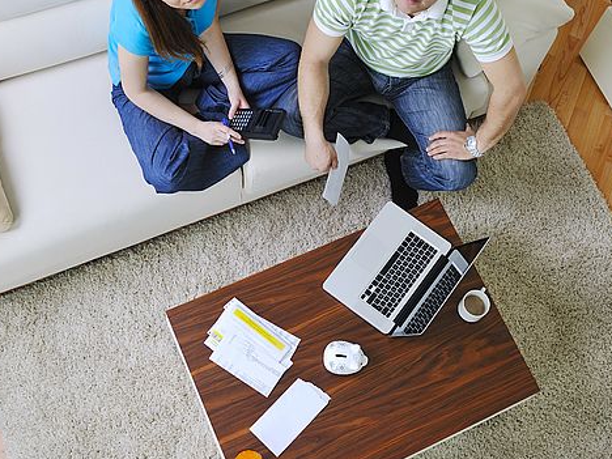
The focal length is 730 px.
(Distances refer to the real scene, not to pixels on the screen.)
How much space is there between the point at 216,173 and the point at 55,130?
469mm

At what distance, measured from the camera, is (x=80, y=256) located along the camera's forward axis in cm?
223

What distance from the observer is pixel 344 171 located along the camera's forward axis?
6.95 feet

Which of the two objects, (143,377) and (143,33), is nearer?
(143,33)

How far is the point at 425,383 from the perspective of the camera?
1851 millimetres

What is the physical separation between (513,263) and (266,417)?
990 mm

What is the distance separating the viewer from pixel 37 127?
2.17 metres

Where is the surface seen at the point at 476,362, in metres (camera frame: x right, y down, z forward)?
(0.45, 0.35, 1.86)

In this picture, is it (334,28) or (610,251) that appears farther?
(610,251)

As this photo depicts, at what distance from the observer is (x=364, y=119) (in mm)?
2137

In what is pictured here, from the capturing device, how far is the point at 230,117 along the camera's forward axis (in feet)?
6.86

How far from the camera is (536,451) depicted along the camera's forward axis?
2145mm

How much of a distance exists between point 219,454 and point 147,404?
26 centimetres

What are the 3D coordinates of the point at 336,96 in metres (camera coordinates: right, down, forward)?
(0.09, -0.39, 2.10)

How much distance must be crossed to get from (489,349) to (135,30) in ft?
3.90

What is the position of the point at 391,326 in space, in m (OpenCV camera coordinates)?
(0.22, 0.25, 1.87)

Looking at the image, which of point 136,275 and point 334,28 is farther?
point 136,275

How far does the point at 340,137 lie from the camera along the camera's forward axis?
209 cm

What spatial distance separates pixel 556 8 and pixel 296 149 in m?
0.87

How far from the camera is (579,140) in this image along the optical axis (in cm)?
250

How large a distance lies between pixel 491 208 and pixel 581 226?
32 cm
